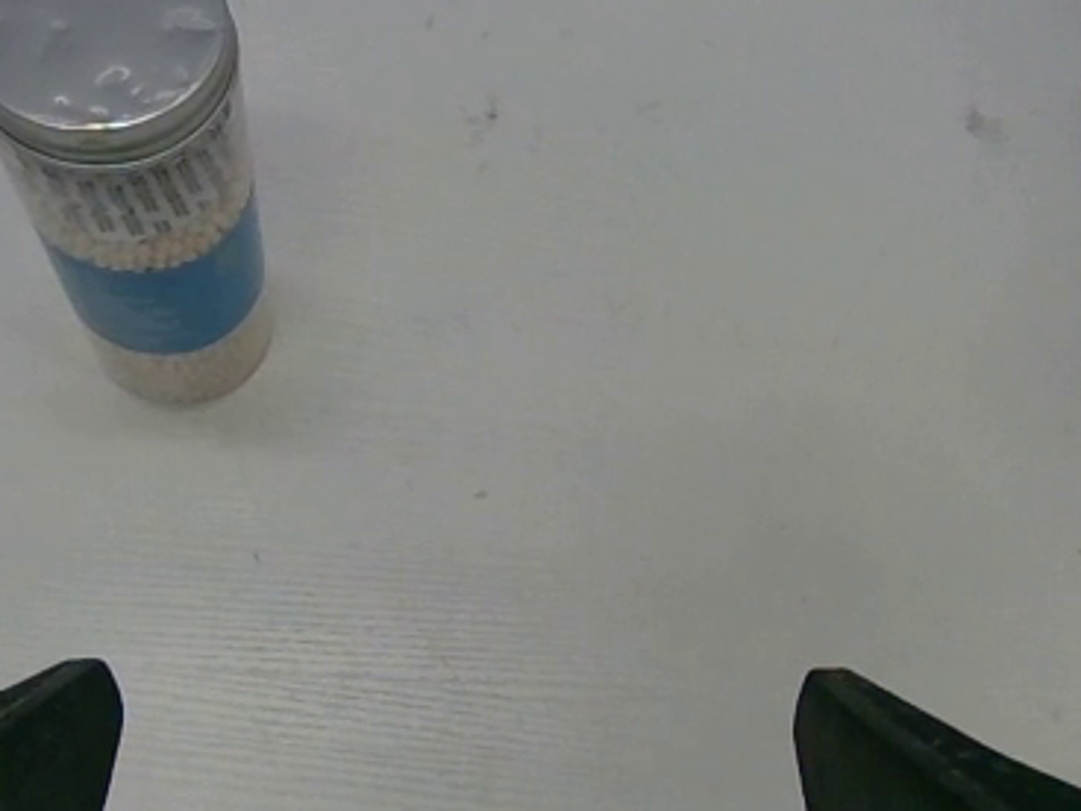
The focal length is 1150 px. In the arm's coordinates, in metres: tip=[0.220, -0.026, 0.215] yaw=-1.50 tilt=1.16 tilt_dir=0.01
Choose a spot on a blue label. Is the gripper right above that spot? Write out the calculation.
Blue label: pixel (168, 295)
Spot straight below the gripper: (393, 795)
Gap right in the image: about -0.065 m
Gap up in the image: about 0.122 m
Image right, in the arm's axes = (cos(yaw), sin(yaw)) = (cos(-1.50), sin(-1.50)) = (0.071, -0.997)
Image up, in the arm's axes = (-sin(yaw), cos(yaw)) = (0.997, 0.071)
Move = gap right * image right + gap up * image up = -0.065 * (0.071, -0.997) + 0.122 * (0.997, 0.071) = (0.117, 0.073) m
Target = tip + move = (0.220, -0.026) + (0.117, 0.073) = (0.337, 0.047) m
Distance to move = sqrt(0.117^2 + 0.073^2) = 0.138 m
Lined up (within 0.02 m)? 0.138 >= 0.02, so no
